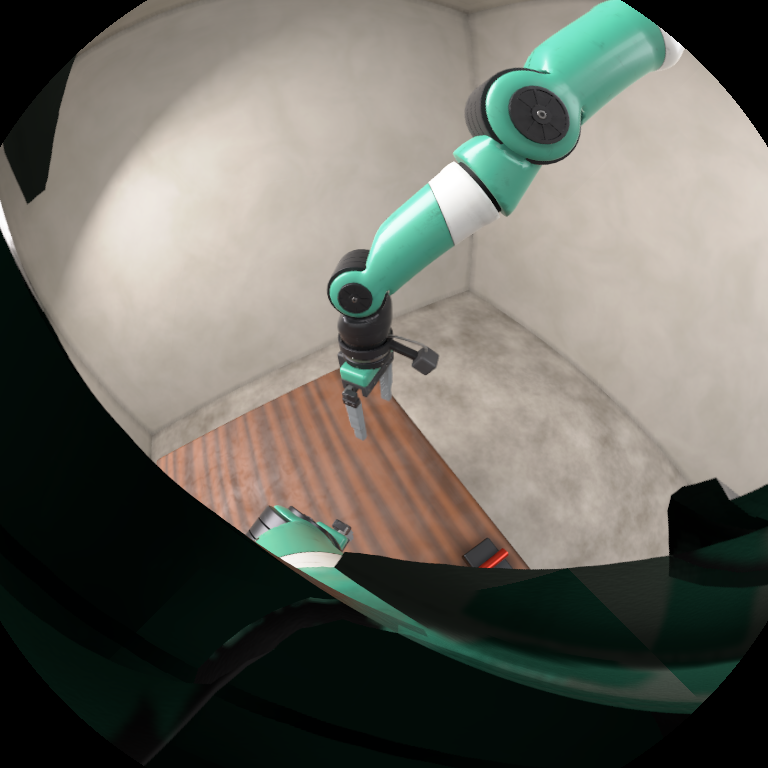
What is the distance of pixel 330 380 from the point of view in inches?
29.81

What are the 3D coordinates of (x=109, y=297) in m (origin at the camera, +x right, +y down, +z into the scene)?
(-1.550, -0.488, 0.915)

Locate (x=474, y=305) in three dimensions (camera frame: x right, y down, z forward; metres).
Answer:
(0.802, -0.696, 2.254)

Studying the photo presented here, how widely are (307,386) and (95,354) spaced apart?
64.27 inches

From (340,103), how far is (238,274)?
1171mm

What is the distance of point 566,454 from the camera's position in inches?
50.11

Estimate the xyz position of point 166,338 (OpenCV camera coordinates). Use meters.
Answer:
(-1.350, -0.282, 1.295)

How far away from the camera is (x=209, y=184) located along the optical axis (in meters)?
0.92

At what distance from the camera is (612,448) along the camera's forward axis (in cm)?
123.2

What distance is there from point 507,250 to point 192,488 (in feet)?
7.60

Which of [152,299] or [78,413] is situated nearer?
[78,413]

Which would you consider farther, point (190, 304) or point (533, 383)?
point (533, 383)

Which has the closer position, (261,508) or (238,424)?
(261,508)

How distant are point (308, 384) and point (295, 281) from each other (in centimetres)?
109.8

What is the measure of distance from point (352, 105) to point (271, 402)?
163.0cm

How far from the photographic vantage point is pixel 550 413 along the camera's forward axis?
1.46 metres

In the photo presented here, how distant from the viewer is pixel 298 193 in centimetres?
120.7

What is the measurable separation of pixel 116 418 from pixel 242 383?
3.367 feet

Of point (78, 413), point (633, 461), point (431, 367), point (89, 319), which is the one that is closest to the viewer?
point (78, 413)

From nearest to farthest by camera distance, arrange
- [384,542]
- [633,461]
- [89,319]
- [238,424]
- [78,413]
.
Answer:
[78,413] < [384,542] < [238,424] < [89,319] < [633,461]

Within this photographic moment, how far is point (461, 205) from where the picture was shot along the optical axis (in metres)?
0.18

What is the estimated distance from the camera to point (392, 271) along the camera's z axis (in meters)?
0.24

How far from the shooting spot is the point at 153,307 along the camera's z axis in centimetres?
113.6
